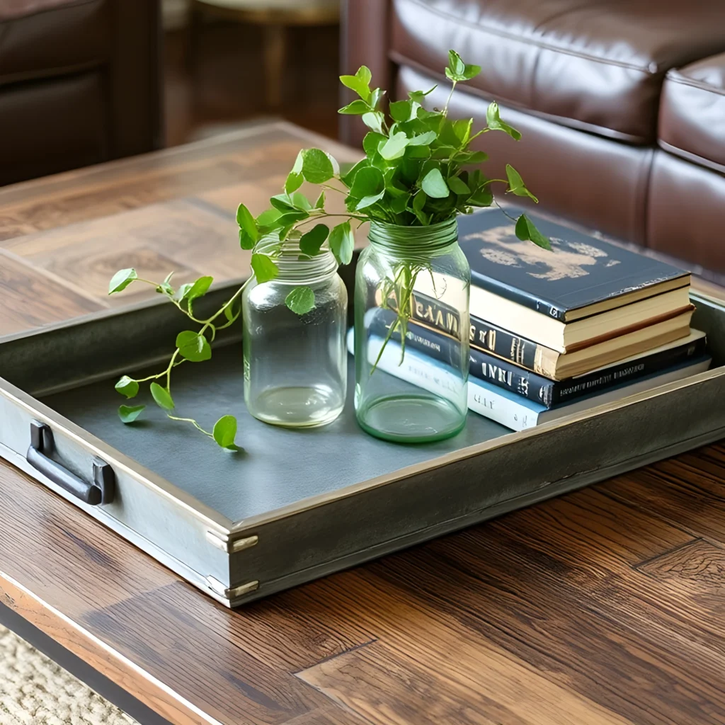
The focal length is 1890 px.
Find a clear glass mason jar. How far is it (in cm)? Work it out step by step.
Pixel: (385, 325)
Opposite edges: (411, 442), (413, 227)
Span in the image = √((413 − 411)² + (442 − 227)²) = 215 px
True span ≈ 16.7 cm
Depth = focal length × true span / span in the image = 1890 × 16.7 / 215 = 146.8 cm
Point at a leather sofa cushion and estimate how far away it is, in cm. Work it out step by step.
Pixel: (556, 163)
Opposite edges: (398, 77), (643, 212)
Span in the image = √((643 − 398)² + (212 − 77)²) = 280 px
True span ≈ 36.1 cm
Depth = focal length × true span / span in the image = 1890 × 36.1 / 280 = 243.7 cm
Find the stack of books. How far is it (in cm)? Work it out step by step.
Pixel: (551, 326)
Opposite edges: (378, 326), (699, 331)
Span in the image = √((699 − 378)² + (331 − 326)²) = 321 px
True span ≈ 25.3 cm
Depth = focal length × true span / span in the image = 1890 × 25.3 / 321 = 149.0 cm
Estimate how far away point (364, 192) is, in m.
1.366
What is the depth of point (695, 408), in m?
1.469
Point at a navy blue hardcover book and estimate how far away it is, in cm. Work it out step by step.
Pixel: (529, 378)
Opposite edges: (369, 331), (703, 355)
Span in the image = √((703 − 369)² + (355 − 331)²) = 335 px
True span ≈ 26.3 cm
Depth = focal length × true span / span in the image = 1890 × 26.3 / 335 = 148.4 cm
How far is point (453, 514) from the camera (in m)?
1.361
